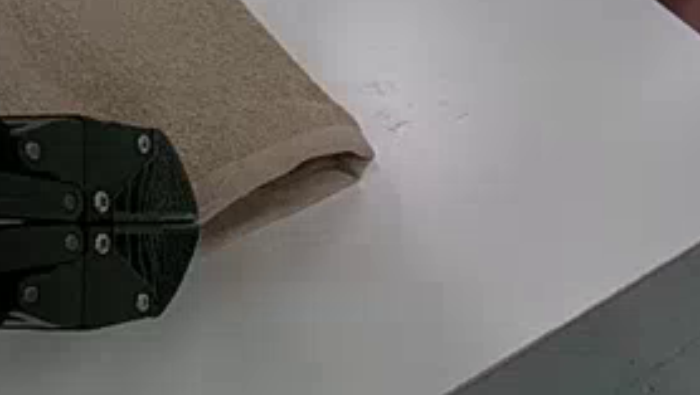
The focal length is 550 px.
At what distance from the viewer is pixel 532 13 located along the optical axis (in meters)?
0.415

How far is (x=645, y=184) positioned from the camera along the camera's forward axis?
315 mm

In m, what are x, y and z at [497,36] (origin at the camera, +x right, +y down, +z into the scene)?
(0.105, -0.114, 0.385)

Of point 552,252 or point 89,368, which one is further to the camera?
point 552,252

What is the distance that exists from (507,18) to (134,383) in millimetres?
346

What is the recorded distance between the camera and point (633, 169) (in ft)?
1.056

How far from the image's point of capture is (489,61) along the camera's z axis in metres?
0.365

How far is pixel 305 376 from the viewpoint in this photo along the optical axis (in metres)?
0.210

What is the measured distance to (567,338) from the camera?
117.4cm

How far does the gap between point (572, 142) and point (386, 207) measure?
13.7cm

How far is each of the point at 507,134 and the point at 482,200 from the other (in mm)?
59

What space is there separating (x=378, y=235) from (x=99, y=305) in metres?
0.138

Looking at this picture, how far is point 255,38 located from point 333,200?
9.9 centimetres

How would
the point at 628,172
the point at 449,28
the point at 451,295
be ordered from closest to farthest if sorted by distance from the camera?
the point at 451,295 → the point at 628,172 → the point at 449,28

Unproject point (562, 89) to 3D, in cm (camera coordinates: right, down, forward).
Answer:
(14.3, -7.2, 36.1)

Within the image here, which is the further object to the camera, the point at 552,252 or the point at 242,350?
the point at 552,252

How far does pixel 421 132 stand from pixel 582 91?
133mm

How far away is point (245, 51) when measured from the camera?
28.8cm

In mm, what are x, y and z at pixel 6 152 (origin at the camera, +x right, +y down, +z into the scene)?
(-80, -10, 132)

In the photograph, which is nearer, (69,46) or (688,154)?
(69,46)

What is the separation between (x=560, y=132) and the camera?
331 mm

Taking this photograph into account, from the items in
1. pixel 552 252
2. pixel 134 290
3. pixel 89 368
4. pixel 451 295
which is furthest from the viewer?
pixel 552 252

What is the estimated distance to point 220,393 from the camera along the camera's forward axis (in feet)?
0.656
